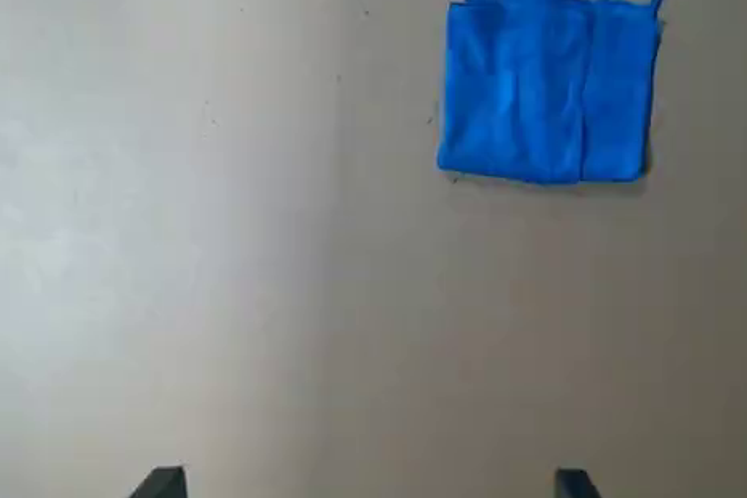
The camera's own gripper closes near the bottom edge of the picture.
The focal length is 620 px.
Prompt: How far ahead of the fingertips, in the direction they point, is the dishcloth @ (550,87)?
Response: 0.370 m along the approach axis.

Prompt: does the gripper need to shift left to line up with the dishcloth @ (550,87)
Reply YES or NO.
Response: NO

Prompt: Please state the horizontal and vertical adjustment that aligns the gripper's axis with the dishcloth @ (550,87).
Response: You'd move 0.122 m to the right and 0.152 m up.

